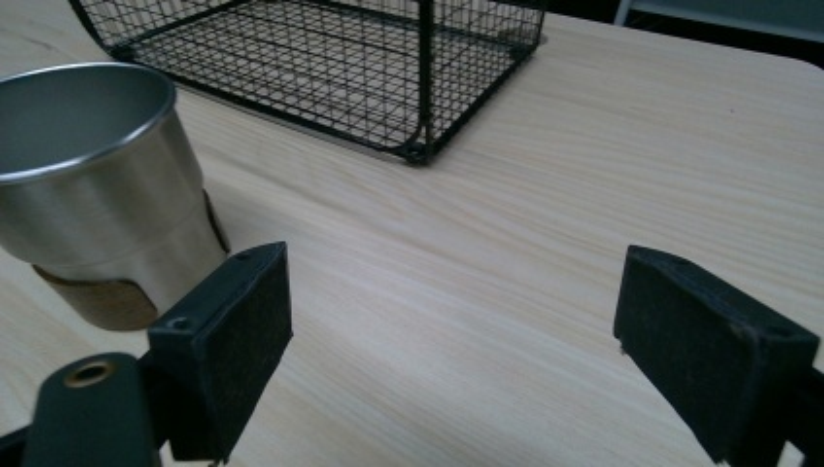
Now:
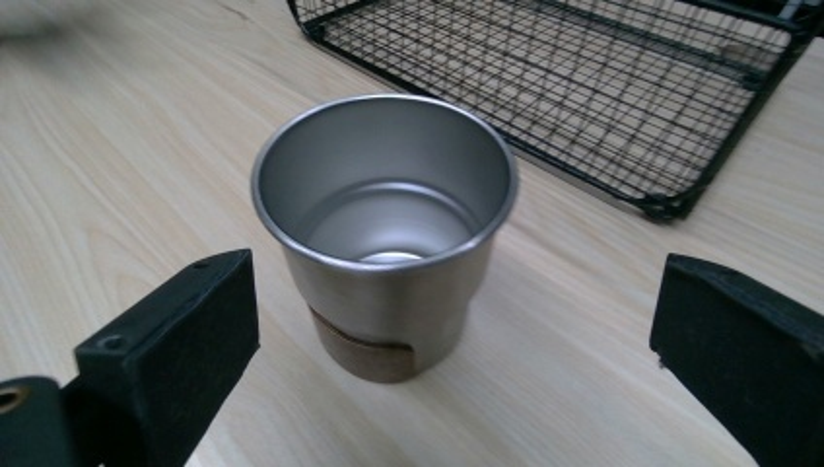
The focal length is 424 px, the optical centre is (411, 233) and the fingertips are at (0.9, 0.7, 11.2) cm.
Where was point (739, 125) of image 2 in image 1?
[493, 84]
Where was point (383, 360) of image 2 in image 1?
[110, 300]
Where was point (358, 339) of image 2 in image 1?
[75, 281]
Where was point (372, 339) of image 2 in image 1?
[85, 276]
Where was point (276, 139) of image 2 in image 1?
out of view
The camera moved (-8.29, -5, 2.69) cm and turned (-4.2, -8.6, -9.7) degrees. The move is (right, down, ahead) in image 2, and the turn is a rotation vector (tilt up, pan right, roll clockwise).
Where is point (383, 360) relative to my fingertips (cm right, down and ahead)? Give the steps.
Same point in image 1: (110, 300)
Lens distortion: small
Corrected for the turn = (110, 300) rotated by (4.2, 8.6, 9.7) degrees = (194, 222)
Disparity in x = 194 - 383 = -189 px
Pixels from centre = 194 - 411 = -217 px
Depth = (focal length * move right - pixels from centre * move ahead) / disparity = (424 * (-8.29) - (-217) * 2.69) / (-189) = (-3514.96 - (-583.73)) / (-189) = -2931.23 / (-189) = 15.5 cm
Right of the camera = (x - centre x) * depth / focal length = (383 - 411) * 15.5 / 424 = -1.0 cm
Down from the camera = (y - centre y) * depth / focal length = (360 - 233) * 15.5 / 424 = 4.6 cm
From the fingertips = (right, down, depth) - fingertips = (-1.0, 4.6, 15.5) - (0.9, 0.7, 11.2) = (-1.9, 3.9, 4.3) cm
Would the fingertips close on that exact spot? no
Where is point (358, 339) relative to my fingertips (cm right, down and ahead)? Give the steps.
Same point in image 1: (75, 281)
Lens distortion: small
Corrected for the turn = (75, 281) rotated by (4.2, 8.6, 9.7) degrees = (168, 200)
Disparity in x = 168 - 358 = -190 px
Pixels from centre = 168 - 411 = -243 px
Depth = (focal length * move right - pixels from centre * move ahead) / disparity = (424 * (-8.29) - (-243) * 2.69) / (-190) = (-3514.96 - (-653.67)) / (-190) = -2861.29 / (-190) = 15.1 cm
Right of the camera = (x - centre x) * depth / focal length = (358 - 411) * 15.1 / 424 = -1.9 cm
Down from the camera = (y - centre y) * depth / focal length = (339 - 233) * 15.1 / 424 = 3.8 cm
From the fingertips = (right, down, depth) - fingertips = (-1.9, 3.8, 15.1) - (0.9, 0.7, 11.2) = (-2.8, 3.1, 3.9) cm
Would the fingertips close on that exact spot? no
